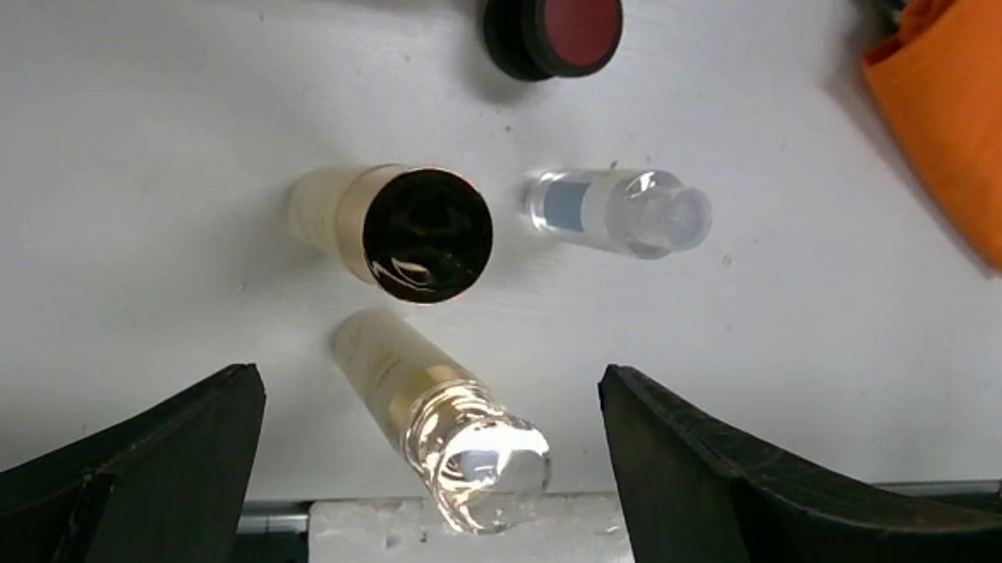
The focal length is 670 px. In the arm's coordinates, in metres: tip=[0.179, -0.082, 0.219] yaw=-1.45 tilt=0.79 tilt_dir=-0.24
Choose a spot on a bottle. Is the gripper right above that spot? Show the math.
Bottle: pixel (481, 459)
Spot straight below the gripper: (306, 275)
Gap right in the picture ≈ 0.030 m
Gap up in the picture ≈ -0.042 m
Picture right, in the arm's axes = (cos(yaw), sin(yaw)) = (cos(-1.45), sin(-1.45)) = (0.121, -0.993)
Picture up, in the arm's axes = (-sin(yaw), cos(yaw)) = (0.993, 0.121)
Move = gap right × picture right + gap up × picture up = 0.030 × (0.121, -0.993) + (-0.042) × (0.993, 0.121) = (-0.038, -0.035) m
Target = tip + move = (0.179, -0.082) + (-0.038, -0.035) = (0.141, -0.117) m
Length of the move = √((-0.038)² + (-0.035)²) = 0.052 m
Lined up (within 0.02 m)? 0.052 ≥ 0.02, so no
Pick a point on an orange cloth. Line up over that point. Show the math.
Orange cloth: pixel (935, 72)
Spot straight below the gripper: (306, 275)
Gap right in the picture ≈ 0.378 m
Gap up in the picture ≈ 0.114 m
Picture right, in the arm's axes = (cos(yaw), sin(yaw)) = (cos(-1.45), sin(-1.45)) = (0.121, -0.993)
Picture up, in the arm's axes = (-sin(yaw), cos(yaw)) = (0.993, 0.121)
Move = gap right × picture right + gap up × picture up = 0.378 × (0.121, -0.993) + 0.114 × (0.993, 0.121) = (0.159, -0.362) m
Target = tip + move = (0.179, -0.082) + (0.159, -0.362) = (0.338, -0.444) m
Length of the move = √(0.159² + (-0.362)²) = 0.395 m
Lined up to begin with (within 0.02 m)? 0.395 ≥ 0.02, so no
